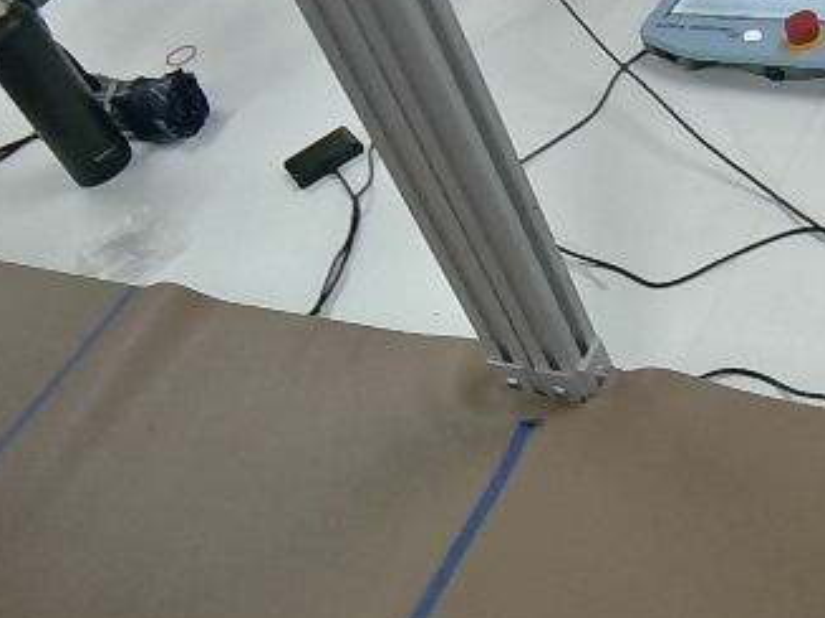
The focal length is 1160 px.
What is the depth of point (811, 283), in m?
0.84
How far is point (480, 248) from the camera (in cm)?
60.4
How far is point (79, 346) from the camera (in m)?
0.88
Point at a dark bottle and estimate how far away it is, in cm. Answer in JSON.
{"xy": [8, 39], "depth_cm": 112.3}
